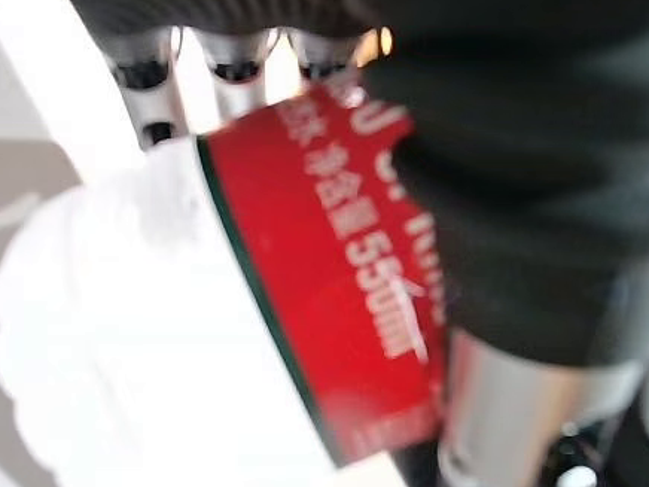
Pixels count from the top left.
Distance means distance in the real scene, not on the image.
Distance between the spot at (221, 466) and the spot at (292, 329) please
3.1 cm.

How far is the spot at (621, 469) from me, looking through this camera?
9.8 cm.

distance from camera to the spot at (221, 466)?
8.1 cm.

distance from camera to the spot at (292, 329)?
7.6 cm.

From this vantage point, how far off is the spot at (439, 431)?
8.6 cm.

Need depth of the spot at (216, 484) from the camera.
8.2 cm.

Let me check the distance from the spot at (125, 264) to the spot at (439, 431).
6.4 cm.

